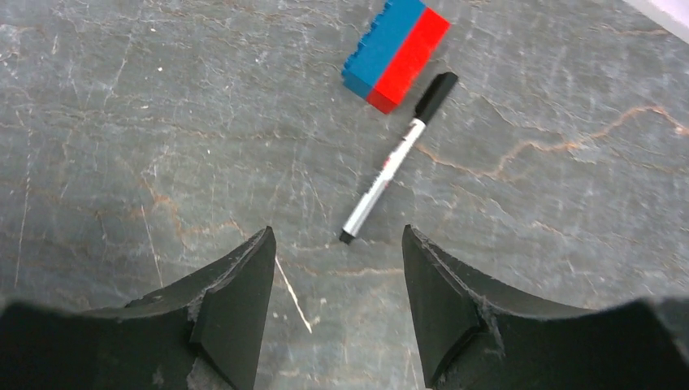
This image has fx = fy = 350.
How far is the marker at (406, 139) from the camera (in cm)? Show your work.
True size ≈ 14.1 cm
Opposite edges: (340, 240), (450, 72)
Size in the image = sqrt((450 - 340)^2 + (240 - 72)^2) = 201 px
Distance from the camera = focal length * true size / size in the image = 350 * 14.1 / 201 = 24.6 cm
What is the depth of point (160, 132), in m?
0.234
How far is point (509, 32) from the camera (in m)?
0.261
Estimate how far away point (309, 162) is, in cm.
24.7
